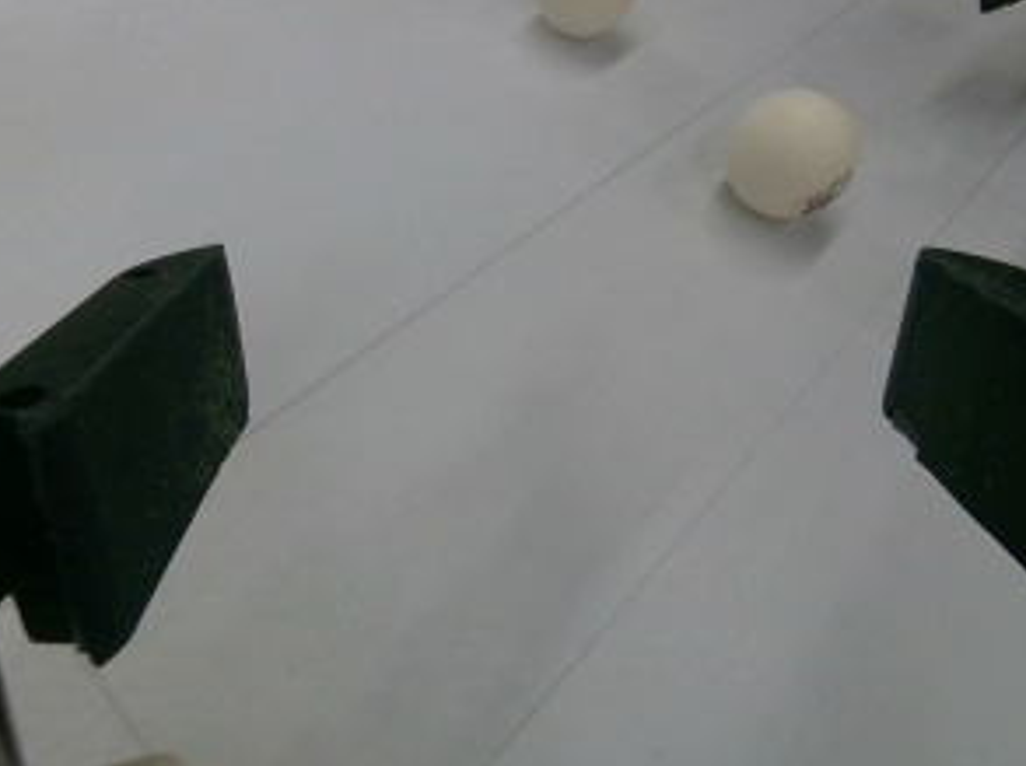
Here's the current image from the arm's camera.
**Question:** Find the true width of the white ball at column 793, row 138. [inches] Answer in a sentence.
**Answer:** The white ball at column 793, row 138 measures 1.4 in across.

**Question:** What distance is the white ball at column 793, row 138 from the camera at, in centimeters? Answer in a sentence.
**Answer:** From where the picture was taken, the white ball at column 793, row 138 is about 22.5 cm away.

